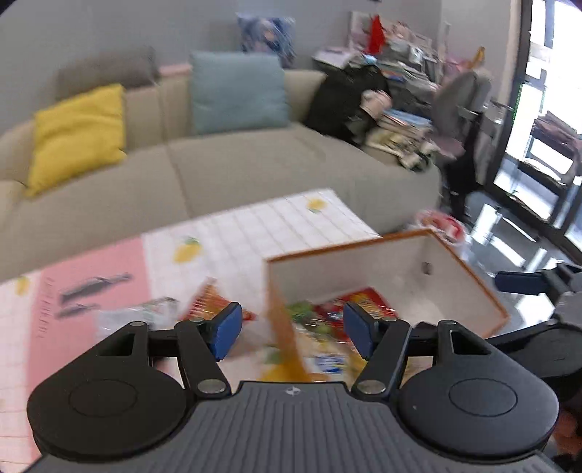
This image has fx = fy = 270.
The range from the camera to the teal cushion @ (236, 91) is 100.9 cm.
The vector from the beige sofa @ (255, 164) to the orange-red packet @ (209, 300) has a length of 56.0 cm.
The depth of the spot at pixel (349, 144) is 103.7 cm.
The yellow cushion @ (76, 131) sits 71.5 cm from the camera.
